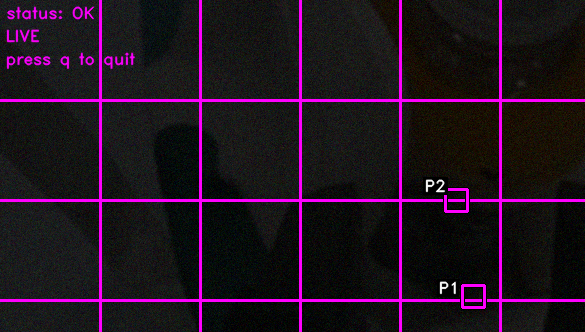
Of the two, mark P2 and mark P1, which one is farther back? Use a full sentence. Measured from the camera, the farther of mark P2 and mark P1 is mark P1.
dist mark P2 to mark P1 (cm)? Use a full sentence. From mark P2 to mark P1 it is 7.0 centimeters.
